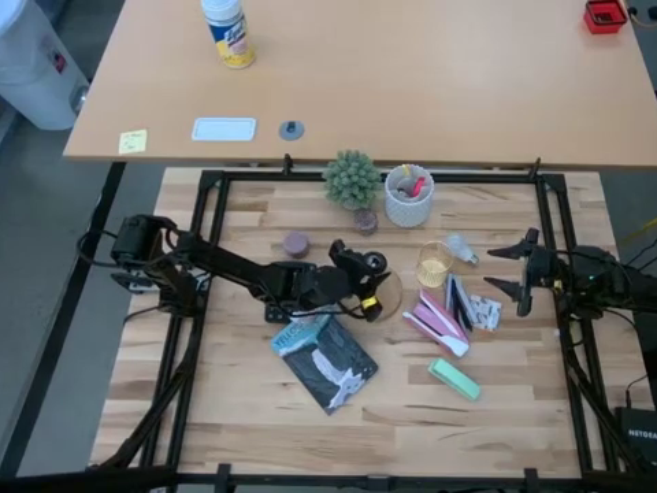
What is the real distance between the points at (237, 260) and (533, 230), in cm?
58.9
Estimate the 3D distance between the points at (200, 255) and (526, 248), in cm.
62.6
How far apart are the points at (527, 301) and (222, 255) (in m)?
0.573
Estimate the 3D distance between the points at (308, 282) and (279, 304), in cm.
8.9
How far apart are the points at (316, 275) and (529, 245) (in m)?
0.446
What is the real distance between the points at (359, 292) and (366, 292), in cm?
1.9
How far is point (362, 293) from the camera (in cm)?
88.8
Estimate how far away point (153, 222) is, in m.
0.718
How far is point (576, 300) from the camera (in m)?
0.925
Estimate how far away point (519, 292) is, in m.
0.875
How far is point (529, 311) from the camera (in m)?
0.850
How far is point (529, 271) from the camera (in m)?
0.887
